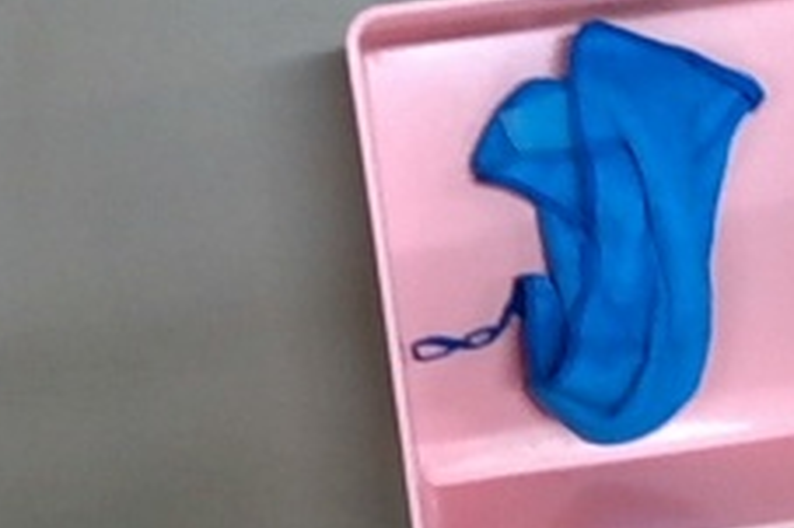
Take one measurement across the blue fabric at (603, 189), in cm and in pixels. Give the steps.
Physical size ~ 17.9 cm
Endpoints: (557, 416), (636, 36)
Size in pixels = sqrt((636 - 557)**2 + (416 - 36)**2) = 388 px
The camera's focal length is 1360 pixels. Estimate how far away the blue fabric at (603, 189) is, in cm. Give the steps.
Distance from the camera = focal length * physical size / size in pixels = 1360 * 17.9 / 388 = 62.7 cm
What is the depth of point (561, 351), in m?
0.63
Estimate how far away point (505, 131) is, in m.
0.63
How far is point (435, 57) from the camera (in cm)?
64.2
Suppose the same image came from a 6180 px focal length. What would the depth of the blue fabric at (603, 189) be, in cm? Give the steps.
Distance from the camera = focal length * physical size / size in pixels = 6180 * 17.9 / 388 = 285.1 cm
